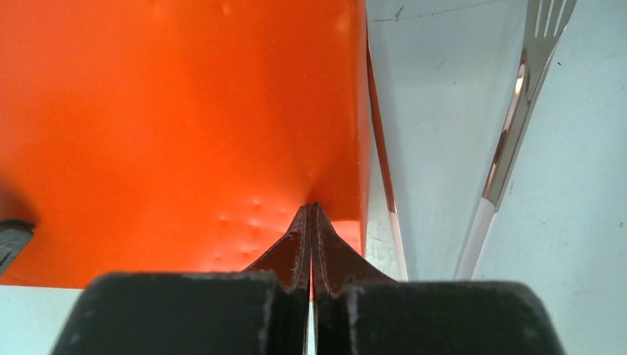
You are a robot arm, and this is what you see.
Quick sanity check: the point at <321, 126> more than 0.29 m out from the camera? No.
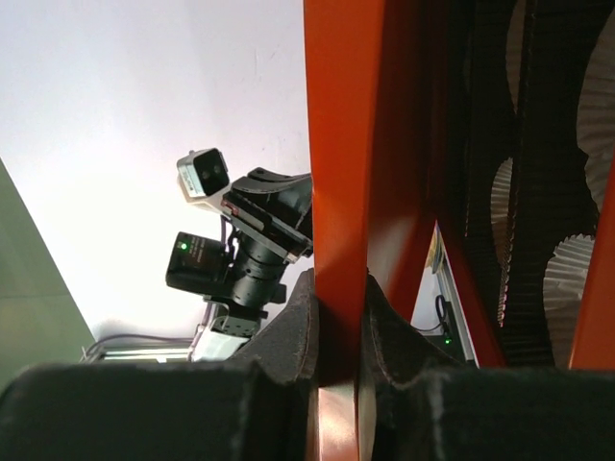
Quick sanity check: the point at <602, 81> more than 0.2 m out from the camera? No.
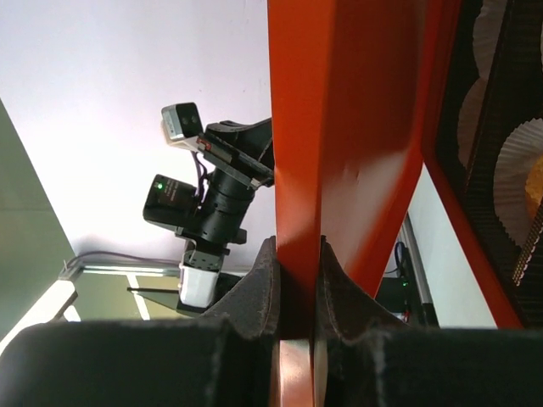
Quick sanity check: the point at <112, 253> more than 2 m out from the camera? No.
